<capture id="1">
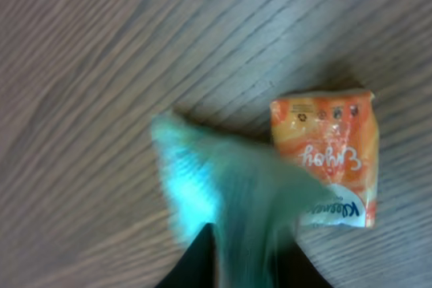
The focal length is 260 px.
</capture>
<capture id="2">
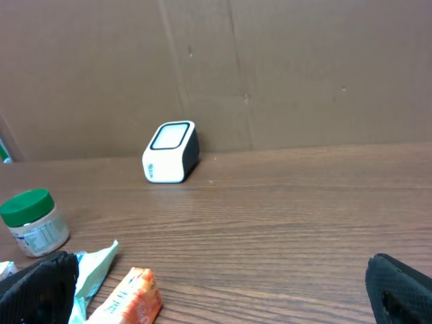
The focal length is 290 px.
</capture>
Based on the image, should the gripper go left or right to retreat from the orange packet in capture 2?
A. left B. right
B
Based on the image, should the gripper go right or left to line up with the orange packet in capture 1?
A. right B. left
A
